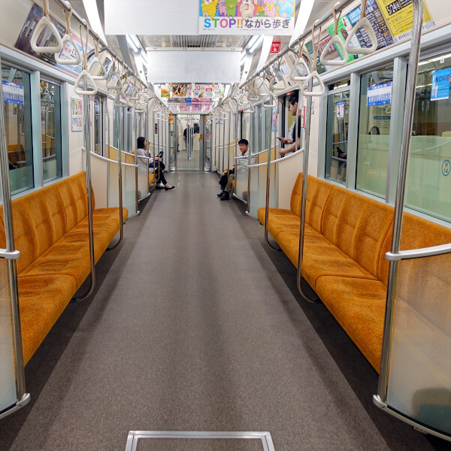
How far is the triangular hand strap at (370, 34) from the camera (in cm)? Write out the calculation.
Opposite edges: (364, 17), (364, 54)
Physical size ≈ 13.8 cm
Size in pixels = 54 - 17 = 37 px
Focal length ≈ 450 px
Depth = focal length × physical size / size in pixels = 450 × 13.8 / 37 = 167.8 cm
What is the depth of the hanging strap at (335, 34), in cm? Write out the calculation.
Opposite edges: (335, 6), (320, 61)
Physical size ≈ 25.0 cm
Size in pixels = √((335 - 320)² + (61 - 6)²) = 57 px
Depth = focal length × physical size / size in pixels = 450 × 25.0 / 57 = 197.4 cm
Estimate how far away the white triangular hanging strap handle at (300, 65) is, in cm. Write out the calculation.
Opposite edges: (302, 52), (293, 80)
Physical size ≈ 18.2 cm
Size in pixels = √((302 - 293)² + (80 - 52)²) = 29 px
Depth = focal length × physical size / size in pixels = 450 × 18.2 / 29 = 282.4 cm
